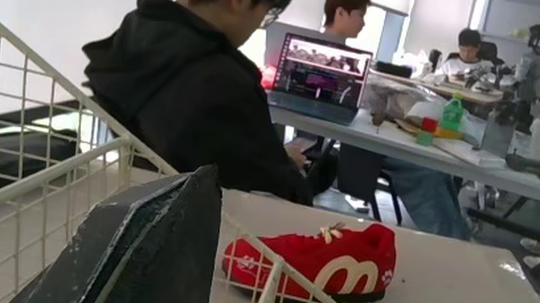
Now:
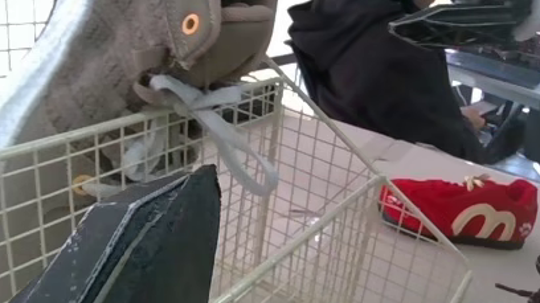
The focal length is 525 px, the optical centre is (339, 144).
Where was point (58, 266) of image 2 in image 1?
on the gripper
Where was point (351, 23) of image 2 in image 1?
[162, 63]
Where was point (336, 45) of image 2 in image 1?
[146, 88]
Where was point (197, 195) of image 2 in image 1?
on the gripper
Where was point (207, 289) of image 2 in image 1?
on the gripper
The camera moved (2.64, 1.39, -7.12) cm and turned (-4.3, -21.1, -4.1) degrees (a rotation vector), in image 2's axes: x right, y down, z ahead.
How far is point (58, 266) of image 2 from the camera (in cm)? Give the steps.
Match in image 1: it moves with the camera, so can't triangulate
Depth: about 6.2 cm
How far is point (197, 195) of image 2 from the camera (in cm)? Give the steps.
Match in image 1: it moves with the camera, so can't triangulate
Depth: about 8.6 cm
